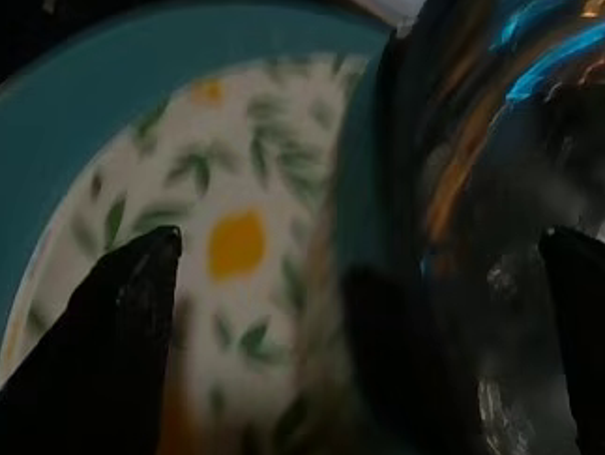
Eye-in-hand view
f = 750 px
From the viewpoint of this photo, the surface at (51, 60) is 162mm away.
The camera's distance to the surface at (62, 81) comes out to 161mm.
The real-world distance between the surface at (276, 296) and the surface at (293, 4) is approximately 93mm.
